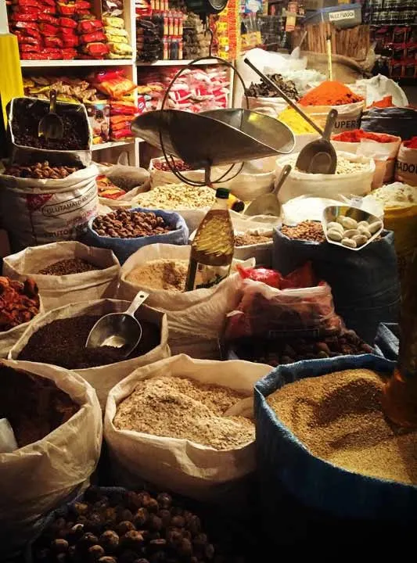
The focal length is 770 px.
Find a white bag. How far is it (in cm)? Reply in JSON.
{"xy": [174, 451], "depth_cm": 164.5}
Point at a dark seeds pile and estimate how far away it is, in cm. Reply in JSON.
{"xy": [73, 343], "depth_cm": 197.9}
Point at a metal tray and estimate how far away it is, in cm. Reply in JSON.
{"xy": [214, 135], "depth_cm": 182.7}
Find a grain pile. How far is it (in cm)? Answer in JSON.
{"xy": [185, 413], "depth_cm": 177.4}
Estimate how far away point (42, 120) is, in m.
2.679
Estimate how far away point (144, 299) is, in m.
2.079
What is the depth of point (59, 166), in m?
2.583
